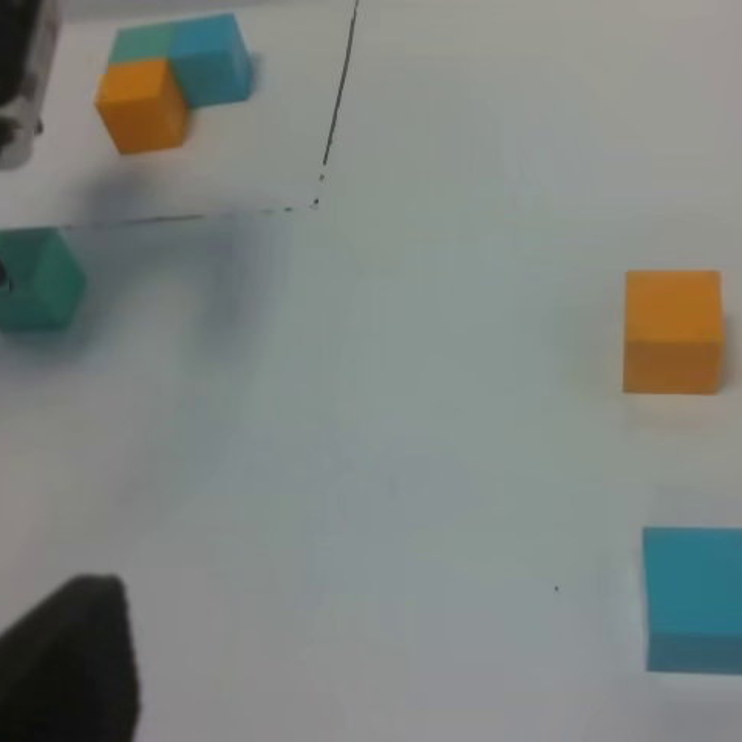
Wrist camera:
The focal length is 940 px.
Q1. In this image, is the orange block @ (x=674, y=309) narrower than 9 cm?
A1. Yes

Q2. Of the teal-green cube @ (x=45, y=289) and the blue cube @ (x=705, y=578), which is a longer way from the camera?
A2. The teal-green cube

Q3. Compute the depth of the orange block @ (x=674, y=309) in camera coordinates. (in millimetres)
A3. Around 382 mm

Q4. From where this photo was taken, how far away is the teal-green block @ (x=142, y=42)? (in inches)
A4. Around 21.4 in

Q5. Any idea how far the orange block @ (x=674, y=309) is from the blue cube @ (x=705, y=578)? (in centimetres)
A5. Around 11.4 cm

